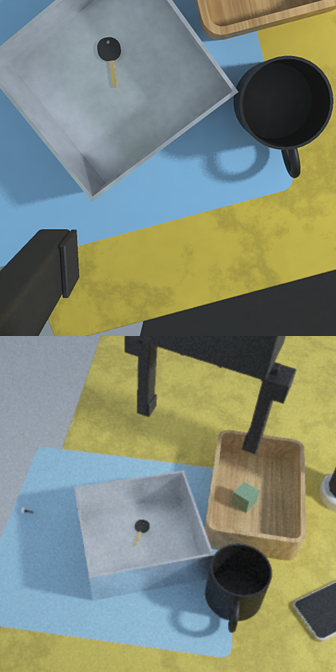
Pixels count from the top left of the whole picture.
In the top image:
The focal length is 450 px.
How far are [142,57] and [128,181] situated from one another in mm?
145

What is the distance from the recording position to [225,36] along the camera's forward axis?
0.455 meters

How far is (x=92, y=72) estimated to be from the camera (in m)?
0.508

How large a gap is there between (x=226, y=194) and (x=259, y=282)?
0.387 feet

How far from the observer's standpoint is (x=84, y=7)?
0.492 metres

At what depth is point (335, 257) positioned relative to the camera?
530mm

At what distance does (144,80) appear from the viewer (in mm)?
505

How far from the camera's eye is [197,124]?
513 millimetres

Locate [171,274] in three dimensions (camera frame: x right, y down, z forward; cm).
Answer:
(0.4, 13.1, 54.8)

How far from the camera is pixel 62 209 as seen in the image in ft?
1.778

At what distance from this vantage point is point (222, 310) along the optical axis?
38.17 inches

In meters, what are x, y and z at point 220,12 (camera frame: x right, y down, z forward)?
(0.058, -0.171, 0.486)

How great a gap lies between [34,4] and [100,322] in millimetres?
386

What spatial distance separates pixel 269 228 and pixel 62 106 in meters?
0.282

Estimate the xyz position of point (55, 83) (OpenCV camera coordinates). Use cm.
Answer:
(-12.7, -9.6, 51.3)

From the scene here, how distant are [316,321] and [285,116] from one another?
1.612 ft

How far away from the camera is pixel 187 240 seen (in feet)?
1.768
